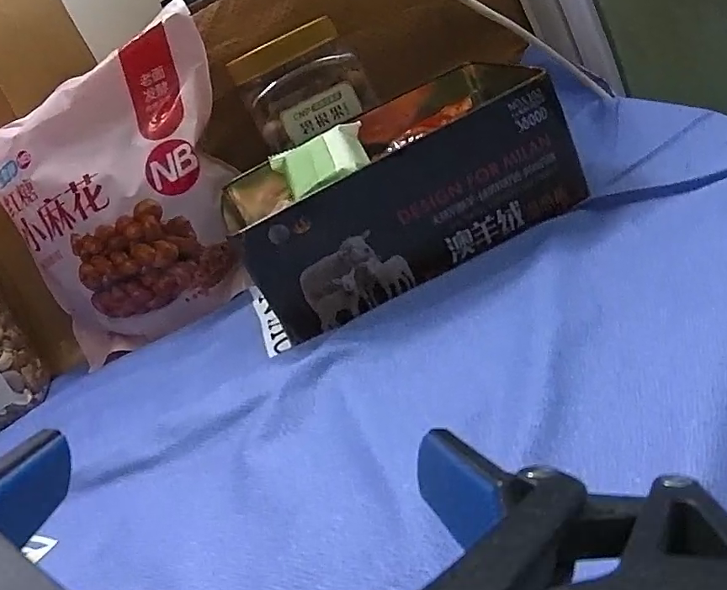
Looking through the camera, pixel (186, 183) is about 446 mm away.
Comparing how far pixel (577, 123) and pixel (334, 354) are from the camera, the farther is pixel (577, 123).
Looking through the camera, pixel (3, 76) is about 465 mm away.
